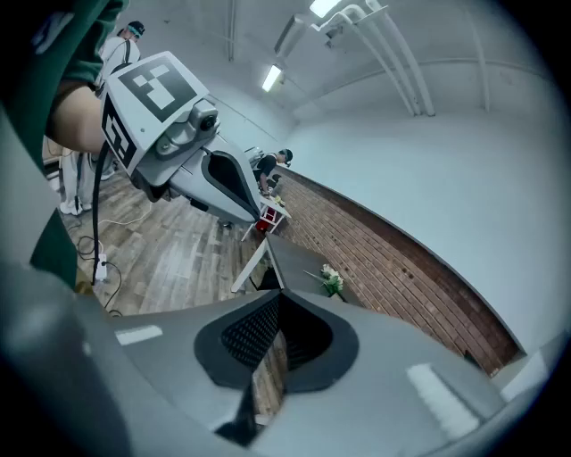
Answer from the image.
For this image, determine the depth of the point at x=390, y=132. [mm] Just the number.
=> 1119
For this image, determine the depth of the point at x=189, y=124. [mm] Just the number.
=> 94
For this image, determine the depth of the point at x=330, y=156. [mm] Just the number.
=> 1864
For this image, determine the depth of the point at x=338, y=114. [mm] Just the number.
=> 2100
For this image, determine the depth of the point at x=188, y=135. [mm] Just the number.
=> 95
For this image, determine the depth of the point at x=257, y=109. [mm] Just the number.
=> 3203
